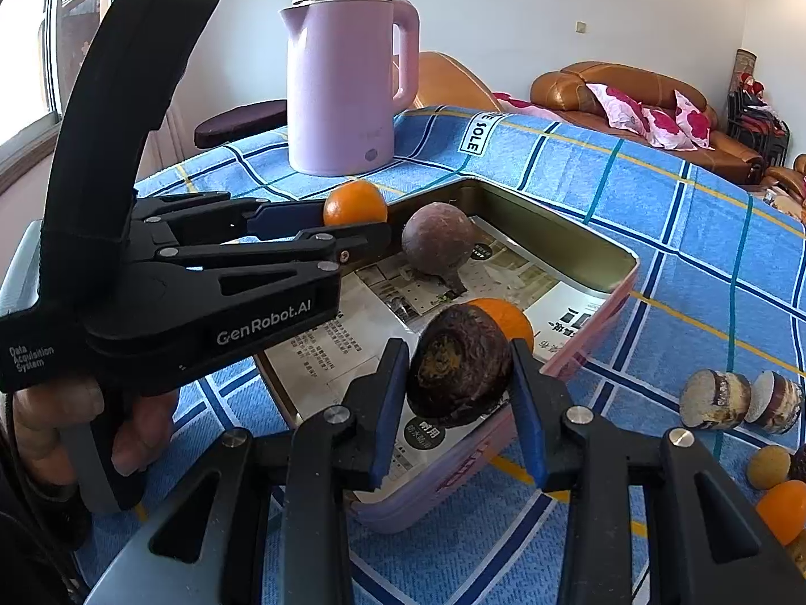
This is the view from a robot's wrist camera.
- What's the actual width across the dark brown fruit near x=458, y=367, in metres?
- 0.031 m, roughly.
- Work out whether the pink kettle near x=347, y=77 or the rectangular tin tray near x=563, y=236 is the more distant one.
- I think the pink kettle.
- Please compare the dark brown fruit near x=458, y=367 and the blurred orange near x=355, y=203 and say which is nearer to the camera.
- The dark brown fruit is closer to the camera.
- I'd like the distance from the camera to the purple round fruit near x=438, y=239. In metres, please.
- Depth: 0.210 m.
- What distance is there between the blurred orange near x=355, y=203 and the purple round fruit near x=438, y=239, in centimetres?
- That's roughly 5.9 cm.
